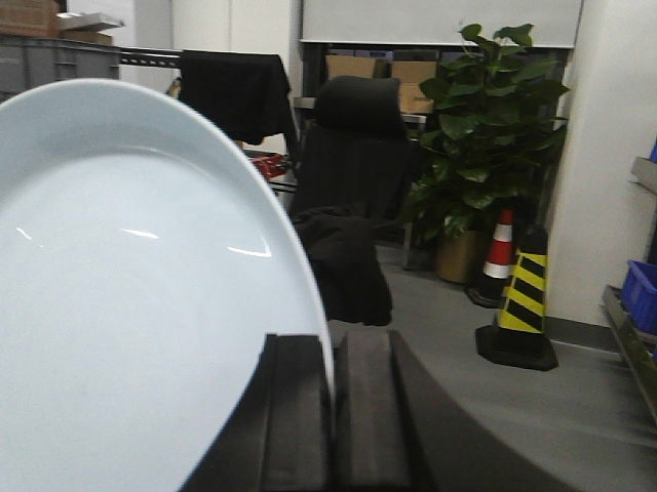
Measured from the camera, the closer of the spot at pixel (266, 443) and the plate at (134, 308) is the spot at pixel (266, 443).
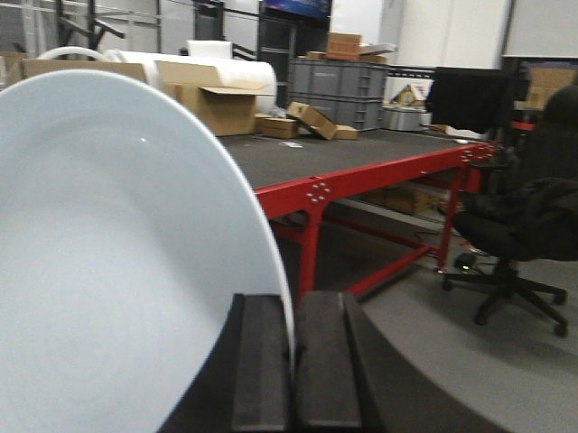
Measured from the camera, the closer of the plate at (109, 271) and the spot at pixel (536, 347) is the plate at (109, 271).
